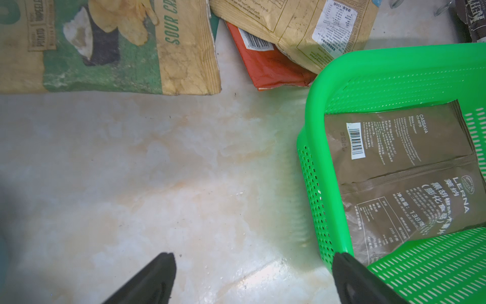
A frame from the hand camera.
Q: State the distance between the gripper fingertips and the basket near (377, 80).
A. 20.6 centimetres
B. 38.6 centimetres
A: A
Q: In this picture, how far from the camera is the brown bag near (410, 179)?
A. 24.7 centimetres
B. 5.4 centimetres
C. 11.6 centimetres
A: A
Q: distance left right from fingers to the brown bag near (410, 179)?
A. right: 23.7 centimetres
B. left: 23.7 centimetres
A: A
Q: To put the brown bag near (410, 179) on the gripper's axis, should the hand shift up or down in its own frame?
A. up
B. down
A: B
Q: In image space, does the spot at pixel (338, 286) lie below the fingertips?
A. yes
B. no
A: A
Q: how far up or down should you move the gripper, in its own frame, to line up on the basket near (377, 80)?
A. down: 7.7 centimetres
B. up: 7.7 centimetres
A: B
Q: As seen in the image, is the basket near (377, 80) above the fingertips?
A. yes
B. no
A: A
